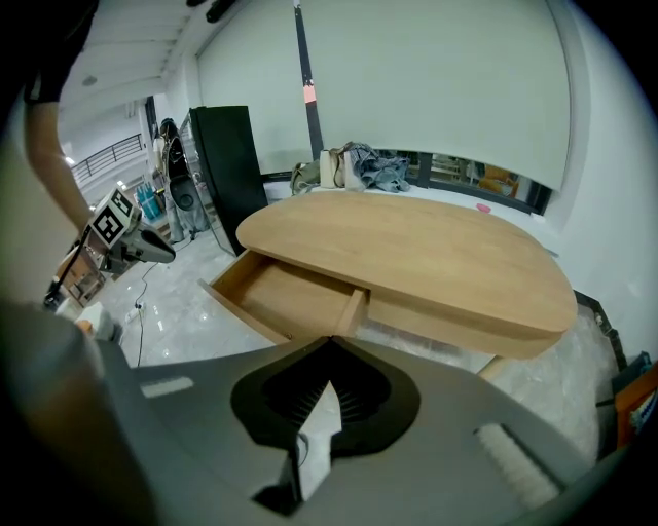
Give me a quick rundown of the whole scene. A light wood table with a rounded top stands on a shiny pale floor, with its drawer pulled open. Behind it are large pale blinds and a sill with crumpled fabric on it, and a tall black cabinet-like object stands to the left. On the far left, a person's arm is next to a device with a black-and-white marker.
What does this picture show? A wide-angle gripper camera view of a wooden table with an open, empty-looking drawer in a bright room.
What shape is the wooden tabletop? It's roughly a half oval with rounded ends.
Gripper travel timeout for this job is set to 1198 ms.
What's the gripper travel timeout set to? 1198 ms
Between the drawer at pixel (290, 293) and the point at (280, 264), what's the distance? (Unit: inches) 4.5 inches
